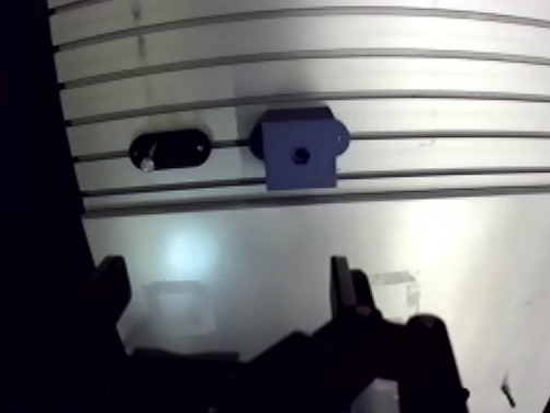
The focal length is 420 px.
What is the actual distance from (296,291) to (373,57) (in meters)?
0.32

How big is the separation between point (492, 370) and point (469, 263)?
25.1 cm

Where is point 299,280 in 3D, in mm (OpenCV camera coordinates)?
(32, 100, 564)

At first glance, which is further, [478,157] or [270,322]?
[270,322]

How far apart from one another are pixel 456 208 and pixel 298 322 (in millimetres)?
274

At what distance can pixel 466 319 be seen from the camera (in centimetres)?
58.2

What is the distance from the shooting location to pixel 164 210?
53.2 cm

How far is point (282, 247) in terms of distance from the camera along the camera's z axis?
543mm

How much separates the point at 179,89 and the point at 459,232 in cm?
40.2

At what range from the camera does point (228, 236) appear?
0.54 meters

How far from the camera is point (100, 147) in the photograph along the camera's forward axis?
1.666 feet

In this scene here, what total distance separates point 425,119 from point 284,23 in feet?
0.66

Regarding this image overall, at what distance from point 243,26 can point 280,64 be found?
0.06 m

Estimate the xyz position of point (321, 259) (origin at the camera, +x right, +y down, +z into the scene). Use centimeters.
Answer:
(6.1, 7.0, 55.1)

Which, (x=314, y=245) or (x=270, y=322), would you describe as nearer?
(x=314, y=245)

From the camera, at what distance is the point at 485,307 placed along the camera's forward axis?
573 millimetres

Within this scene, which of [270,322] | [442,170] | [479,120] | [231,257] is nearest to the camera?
[479,120]

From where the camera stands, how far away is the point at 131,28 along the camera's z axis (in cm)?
44.7

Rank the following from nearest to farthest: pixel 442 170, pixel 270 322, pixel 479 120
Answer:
pixel 479 120, pixel 442 170, pixel 270 322

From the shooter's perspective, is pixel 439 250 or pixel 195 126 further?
pixel 439 250

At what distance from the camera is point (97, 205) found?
54.2cm

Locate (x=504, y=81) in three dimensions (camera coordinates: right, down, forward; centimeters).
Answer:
(28.2, -15.8, 45.1)

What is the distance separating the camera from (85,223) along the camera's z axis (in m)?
0.54
